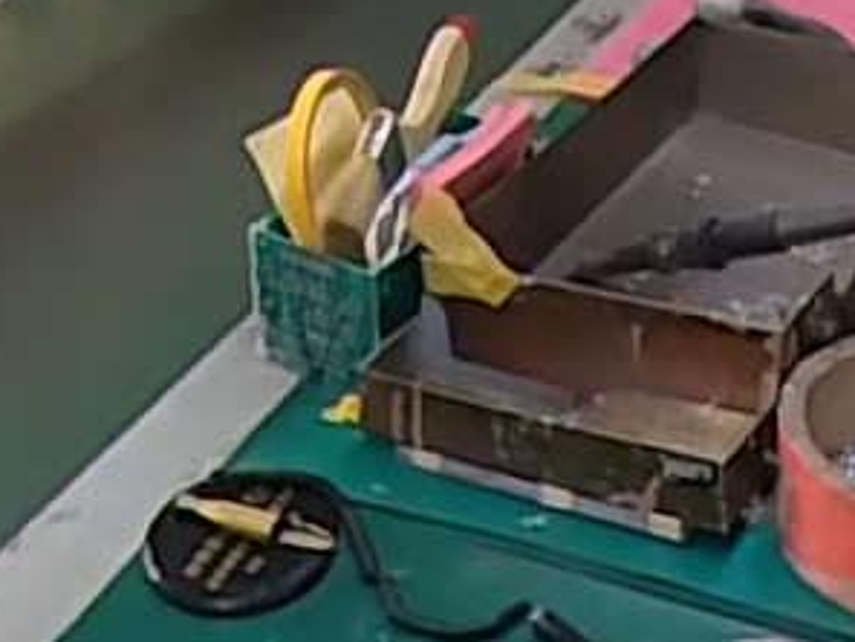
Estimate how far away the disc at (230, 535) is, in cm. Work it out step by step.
Edge pixels: (142, 544), (342, 544)
Physical size ~ 7.4 cm
Apparent size = 342 - 142 = 200 px
Focal length ~ 1660 px
Distance = focal length * physical size / apparent size = 1660 * 7.4 / 200 = 61.4 cm
